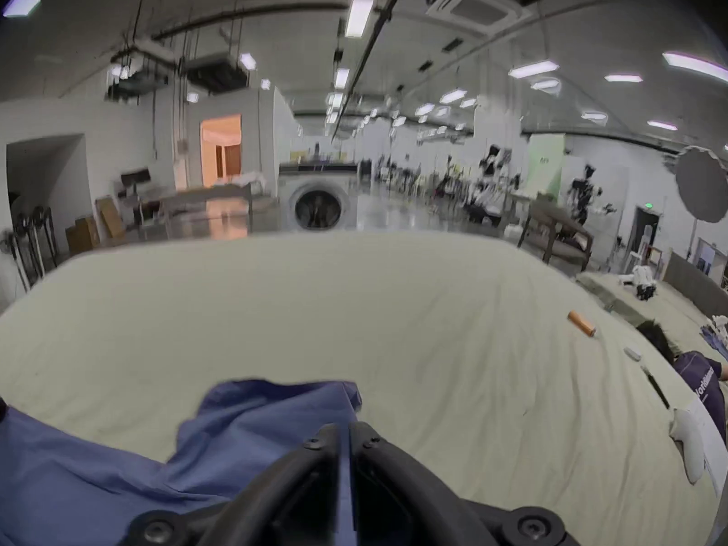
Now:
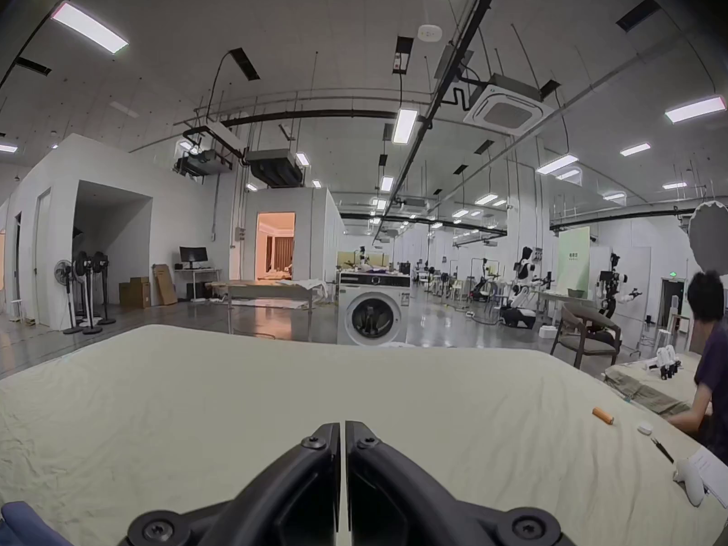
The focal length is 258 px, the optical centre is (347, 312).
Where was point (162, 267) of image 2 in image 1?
[105, 200]
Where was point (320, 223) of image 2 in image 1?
[269, 122]
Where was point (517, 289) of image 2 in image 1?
[483, 186]
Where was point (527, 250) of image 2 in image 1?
[494, 148]
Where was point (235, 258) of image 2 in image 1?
[180, 172]
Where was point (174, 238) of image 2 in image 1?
[114, 167]
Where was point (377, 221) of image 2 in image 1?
[334, 120]
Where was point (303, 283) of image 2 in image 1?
[238, 181]
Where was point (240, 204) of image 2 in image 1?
[180, 116]
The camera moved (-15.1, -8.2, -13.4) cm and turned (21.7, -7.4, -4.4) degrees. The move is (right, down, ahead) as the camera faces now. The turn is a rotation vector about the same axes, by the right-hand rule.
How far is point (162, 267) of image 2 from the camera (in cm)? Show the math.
Match in image 1: (105, 200)
Lens distortion: too large to triangulate
Estimated depth ≈ 462.7 cm
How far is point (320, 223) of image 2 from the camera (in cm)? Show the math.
Match in image 1: (269, 122)
Lens distortion: too large to triangulate
Estimated depth ≈ 679.1 cm
